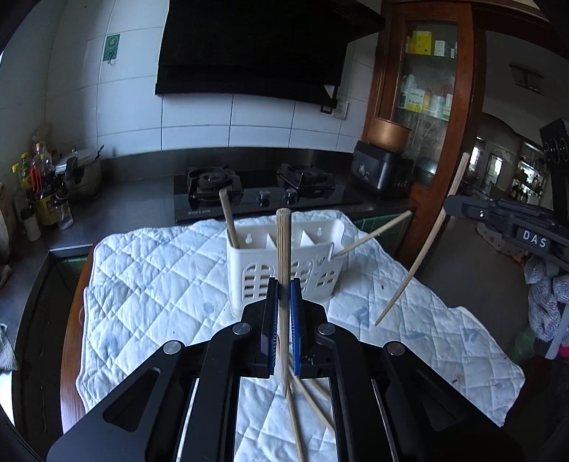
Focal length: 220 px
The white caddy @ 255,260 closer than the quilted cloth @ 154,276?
Yes
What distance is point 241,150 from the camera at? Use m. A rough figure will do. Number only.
1.03
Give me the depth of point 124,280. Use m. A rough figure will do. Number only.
0.36
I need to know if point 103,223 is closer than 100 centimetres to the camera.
Yes
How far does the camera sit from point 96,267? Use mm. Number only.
364
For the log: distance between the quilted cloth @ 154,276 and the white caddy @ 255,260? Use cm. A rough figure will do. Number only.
25
